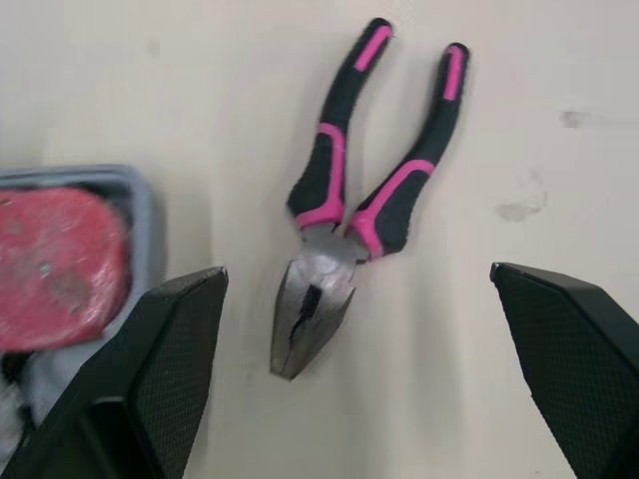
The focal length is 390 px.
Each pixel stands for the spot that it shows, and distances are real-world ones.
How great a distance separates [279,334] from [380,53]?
0.441ft

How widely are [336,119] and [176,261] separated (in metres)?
0.089

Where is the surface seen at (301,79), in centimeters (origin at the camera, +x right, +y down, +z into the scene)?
(-1.0, -7.6, 18.2)

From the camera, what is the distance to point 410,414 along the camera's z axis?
142mm

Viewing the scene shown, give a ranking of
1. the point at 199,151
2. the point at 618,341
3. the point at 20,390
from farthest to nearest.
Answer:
the point at 199,151 → the point at 20,390 → the point at 618,341

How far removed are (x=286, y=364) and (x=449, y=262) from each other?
76 mm

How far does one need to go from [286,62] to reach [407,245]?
0.344 ft

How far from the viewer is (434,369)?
0.483 feet

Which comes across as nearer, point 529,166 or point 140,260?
point 140,260

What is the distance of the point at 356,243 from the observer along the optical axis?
0.151 m

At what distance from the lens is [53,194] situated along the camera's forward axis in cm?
14.1

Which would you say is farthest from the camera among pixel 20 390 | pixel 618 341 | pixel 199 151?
pixel 199 151

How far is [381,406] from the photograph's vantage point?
143 millimetres

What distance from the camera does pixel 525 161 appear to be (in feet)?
0.564

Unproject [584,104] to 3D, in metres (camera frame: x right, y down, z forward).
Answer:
(0.123, -0.064, 0.180)

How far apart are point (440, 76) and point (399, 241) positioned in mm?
82

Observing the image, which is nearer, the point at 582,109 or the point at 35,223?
the point at 35,223

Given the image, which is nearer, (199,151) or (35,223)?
(35,223)

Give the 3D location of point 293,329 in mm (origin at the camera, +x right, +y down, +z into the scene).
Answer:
(-10, 32, 141)

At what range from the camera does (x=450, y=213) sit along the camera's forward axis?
6.46 inches

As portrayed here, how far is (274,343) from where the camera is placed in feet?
0.457

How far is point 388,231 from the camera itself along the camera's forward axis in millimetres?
155

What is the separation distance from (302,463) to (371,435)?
0.088 feet
